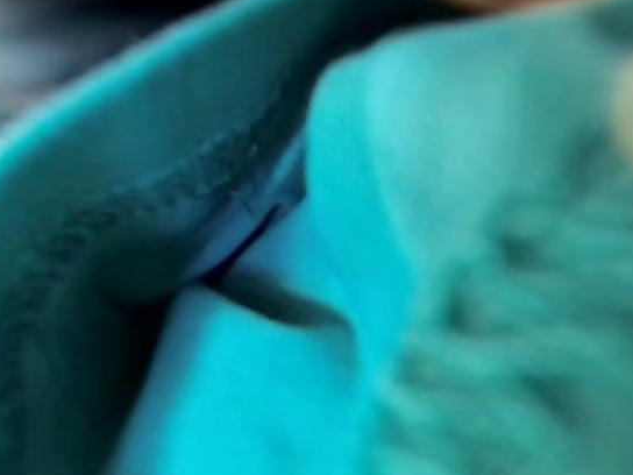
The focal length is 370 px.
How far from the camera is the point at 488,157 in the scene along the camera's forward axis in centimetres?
7.4

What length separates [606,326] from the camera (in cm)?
7.0

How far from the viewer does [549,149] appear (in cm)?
7.4

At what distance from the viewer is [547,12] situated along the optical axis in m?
0.079

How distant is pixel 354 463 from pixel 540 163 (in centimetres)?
6.6

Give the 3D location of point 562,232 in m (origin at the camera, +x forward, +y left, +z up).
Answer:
(0.071, -0.044, 0.001)

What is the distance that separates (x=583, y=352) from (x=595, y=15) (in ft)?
0.211

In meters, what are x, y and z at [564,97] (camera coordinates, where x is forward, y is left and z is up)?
(0.077, -0.048, 0.027)

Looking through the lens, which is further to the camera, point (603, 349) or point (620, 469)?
point (603, 349)

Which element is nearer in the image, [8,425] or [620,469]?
[620,469]

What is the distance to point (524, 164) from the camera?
7.4cm

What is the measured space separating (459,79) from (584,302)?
4.7cm

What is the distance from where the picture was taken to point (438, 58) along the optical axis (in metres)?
0.078

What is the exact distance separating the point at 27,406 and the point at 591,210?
12.9 centimetres

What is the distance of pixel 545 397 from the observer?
0.072 meters

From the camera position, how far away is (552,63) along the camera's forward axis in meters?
0.078

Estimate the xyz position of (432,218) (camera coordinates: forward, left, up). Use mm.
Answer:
(75, -23, 4)

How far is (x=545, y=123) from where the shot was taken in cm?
7.7

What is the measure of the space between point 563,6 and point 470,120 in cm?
2.9
